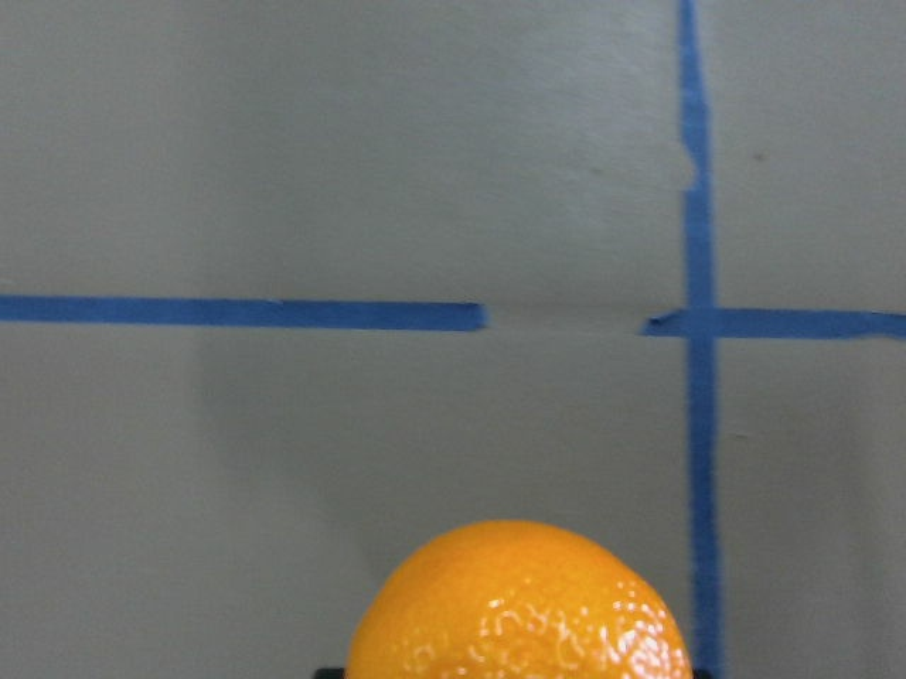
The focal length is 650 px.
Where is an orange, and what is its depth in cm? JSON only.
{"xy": [501, 600], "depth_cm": 15.0}
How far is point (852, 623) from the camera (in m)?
0.208
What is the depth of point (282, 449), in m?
0.228
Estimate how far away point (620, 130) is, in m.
0.228
